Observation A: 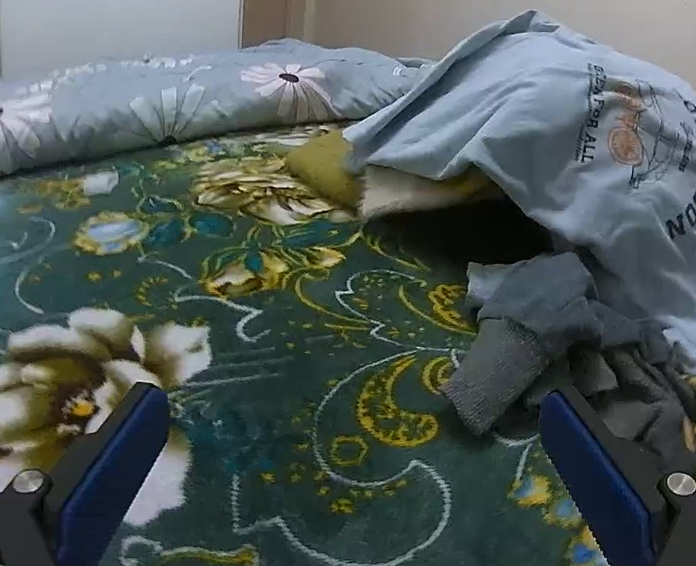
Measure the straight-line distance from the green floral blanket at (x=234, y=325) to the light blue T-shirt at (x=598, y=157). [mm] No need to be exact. 246
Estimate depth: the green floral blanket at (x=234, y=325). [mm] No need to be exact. 265
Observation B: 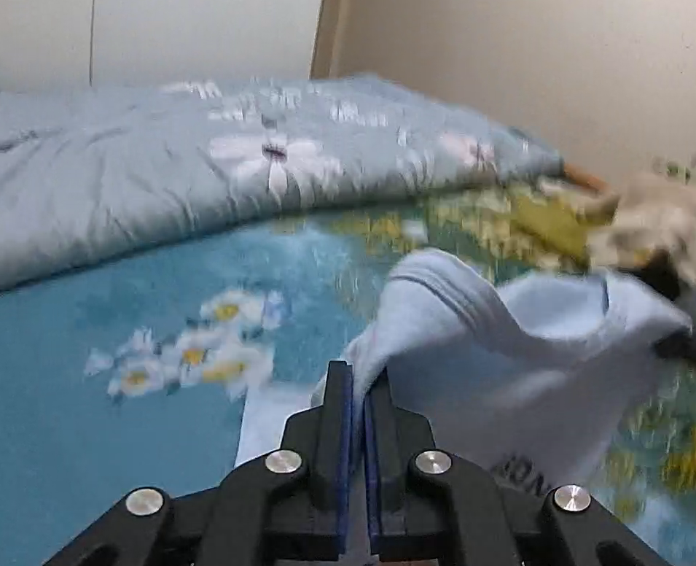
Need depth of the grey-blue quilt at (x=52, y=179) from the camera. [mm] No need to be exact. 434
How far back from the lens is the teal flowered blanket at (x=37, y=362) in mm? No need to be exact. 305
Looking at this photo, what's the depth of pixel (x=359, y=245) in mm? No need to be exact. 512
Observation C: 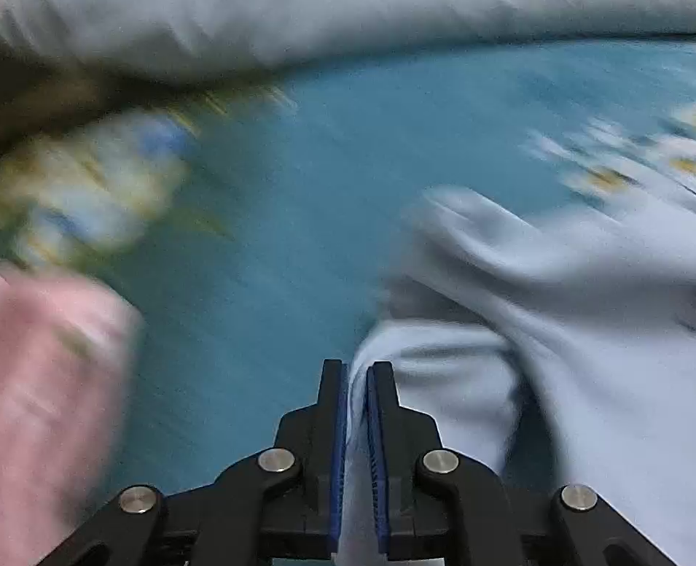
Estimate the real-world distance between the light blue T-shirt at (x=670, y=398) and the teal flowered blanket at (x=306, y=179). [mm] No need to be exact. 244
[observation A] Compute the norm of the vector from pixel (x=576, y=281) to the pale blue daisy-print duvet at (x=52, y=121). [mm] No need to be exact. 593
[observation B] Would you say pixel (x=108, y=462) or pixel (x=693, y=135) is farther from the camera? pixel (x=693, y=135)
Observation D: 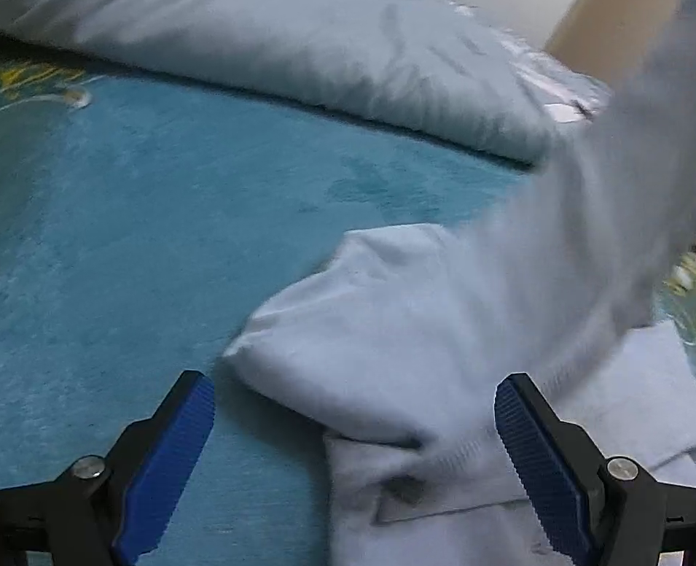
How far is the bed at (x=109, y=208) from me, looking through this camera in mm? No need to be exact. 203
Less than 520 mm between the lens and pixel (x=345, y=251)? yes
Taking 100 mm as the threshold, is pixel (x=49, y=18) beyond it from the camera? yes
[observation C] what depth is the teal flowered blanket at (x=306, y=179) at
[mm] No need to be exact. 289
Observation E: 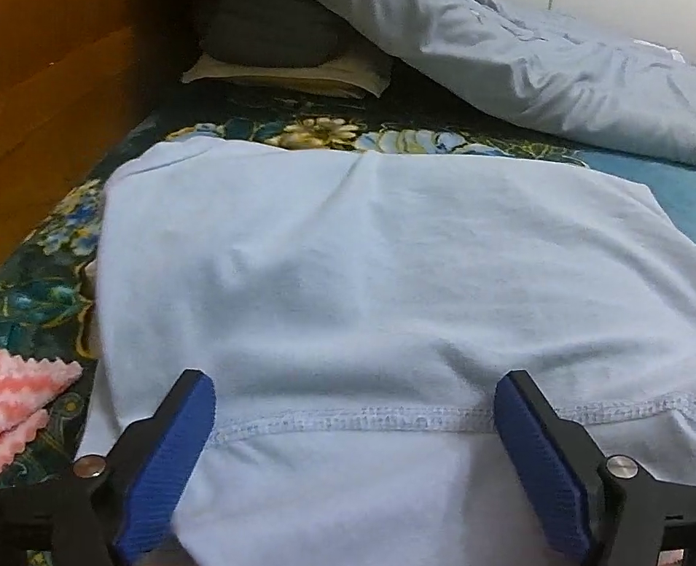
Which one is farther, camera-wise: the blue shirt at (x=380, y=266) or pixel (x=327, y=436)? blue shirt at (x=380, y=266)
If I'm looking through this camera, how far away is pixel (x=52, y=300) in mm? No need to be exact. 265
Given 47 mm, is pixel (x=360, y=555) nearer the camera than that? no
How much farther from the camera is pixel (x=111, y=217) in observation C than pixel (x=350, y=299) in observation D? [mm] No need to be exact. 120
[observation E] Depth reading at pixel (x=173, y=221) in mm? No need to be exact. 142
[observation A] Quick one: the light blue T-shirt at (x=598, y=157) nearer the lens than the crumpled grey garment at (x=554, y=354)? no
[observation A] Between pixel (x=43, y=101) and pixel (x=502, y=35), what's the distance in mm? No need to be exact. 582
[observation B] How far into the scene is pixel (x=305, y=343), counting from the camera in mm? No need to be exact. 382
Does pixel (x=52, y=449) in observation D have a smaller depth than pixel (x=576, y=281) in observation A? yes
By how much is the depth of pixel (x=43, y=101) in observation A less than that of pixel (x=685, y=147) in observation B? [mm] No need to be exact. 1133
